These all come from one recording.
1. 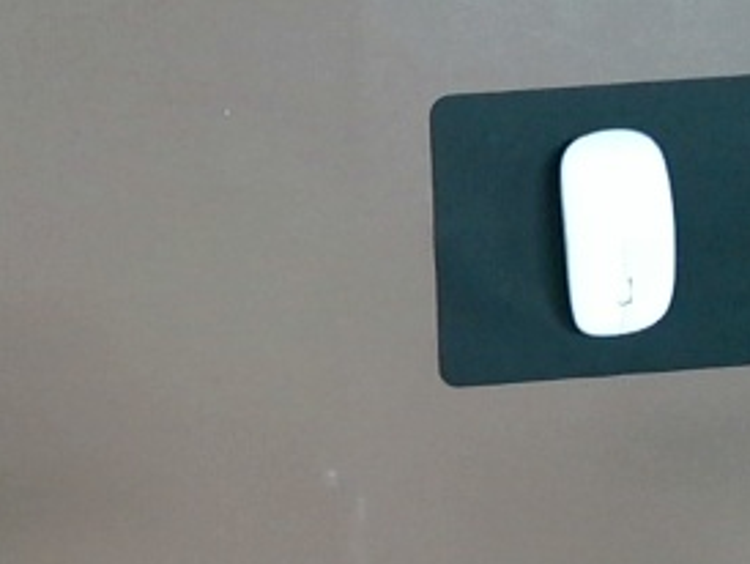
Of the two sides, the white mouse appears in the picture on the right.
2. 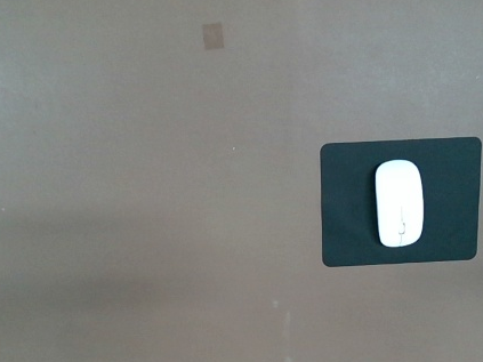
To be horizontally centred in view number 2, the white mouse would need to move left.
